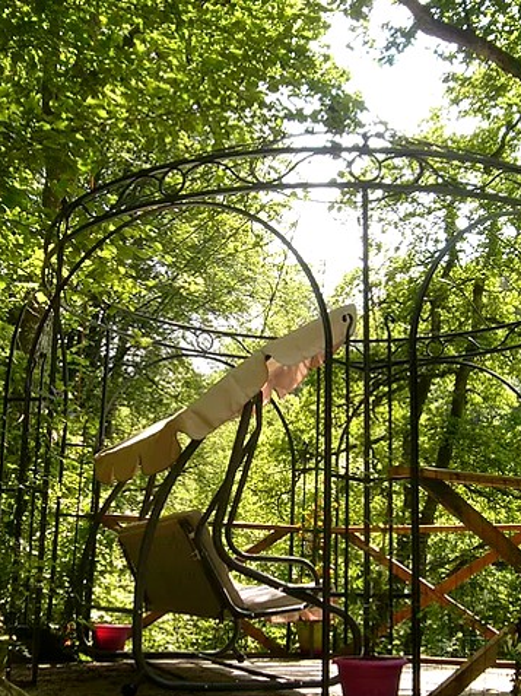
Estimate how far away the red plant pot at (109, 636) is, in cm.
668.4
